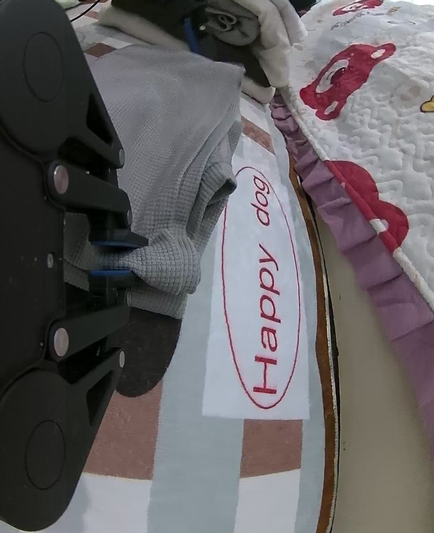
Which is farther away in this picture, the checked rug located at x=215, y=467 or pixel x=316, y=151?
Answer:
pixel x=316, y=151
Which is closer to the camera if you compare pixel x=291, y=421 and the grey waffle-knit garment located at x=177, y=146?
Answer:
the grey waffle-knit garment located at x=177, y=146
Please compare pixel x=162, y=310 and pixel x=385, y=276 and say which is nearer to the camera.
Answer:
pixel x=162, y=310
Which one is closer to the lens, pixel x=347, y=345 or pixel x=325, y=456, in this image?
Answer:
pixel x=325, y=456
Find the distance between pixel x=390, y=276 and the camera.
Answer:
22.9 centimeters
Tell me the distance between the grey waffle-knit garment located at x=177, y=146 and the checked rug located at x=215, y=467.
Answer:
20.5 centimeters
